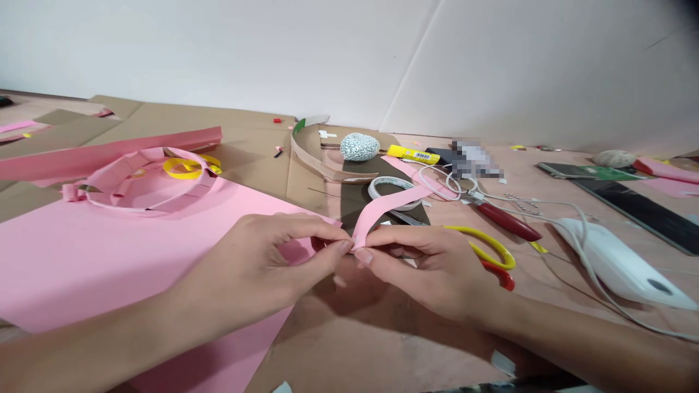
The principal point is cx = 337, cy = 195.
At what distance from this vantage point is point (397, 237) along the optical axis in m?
0.140

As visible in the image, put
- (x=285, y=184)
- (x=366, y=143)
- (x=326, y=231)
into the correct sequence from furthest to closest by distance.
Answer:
(x=366, y=143), (x=285, y=184), (x=326, y=231)

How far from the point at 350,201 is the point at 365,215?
9.6 cm

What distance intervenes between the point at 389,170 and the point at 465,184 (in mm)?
167

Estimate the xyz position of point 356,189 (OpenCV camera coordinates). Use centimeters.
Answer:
(3.2, -1.4, 29.8)

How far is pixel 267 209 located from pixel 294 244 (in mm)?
73

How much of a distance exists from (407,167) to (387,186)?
9.7 cm

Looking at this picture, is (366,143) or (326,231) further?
(366,143)

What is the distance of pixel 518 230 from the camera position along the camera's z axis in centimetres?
27.4

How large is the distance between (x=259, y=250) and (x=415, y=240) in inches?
4.43

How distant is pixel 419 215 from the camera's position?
0.277 metres

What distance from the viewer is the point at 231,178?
0.260m

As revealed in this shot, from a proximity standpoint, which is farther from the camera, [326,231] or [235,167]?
[235,167]

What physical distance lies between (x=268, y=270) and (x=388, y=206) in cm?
13.5

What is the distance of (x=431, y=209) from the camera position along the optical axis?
0.297 metres

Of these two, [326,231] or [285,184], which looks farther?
[285,184]

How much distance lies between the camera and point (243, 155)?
0.998 feet

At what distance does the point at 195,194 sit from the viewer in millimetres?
208

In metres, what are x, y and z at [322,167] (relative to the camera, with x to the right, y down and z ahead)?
(-0.026, -0.064, 0.292)

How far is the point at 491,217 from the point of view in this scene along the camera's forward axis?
11.65 inches

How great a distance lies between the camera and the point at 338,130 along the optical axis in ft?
1.491

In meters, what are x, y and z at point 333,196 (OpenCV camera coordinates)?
(-0.007, 0.002, 0.279)

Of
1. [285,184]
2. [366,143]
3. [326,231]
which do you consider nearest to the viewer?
[326,231]
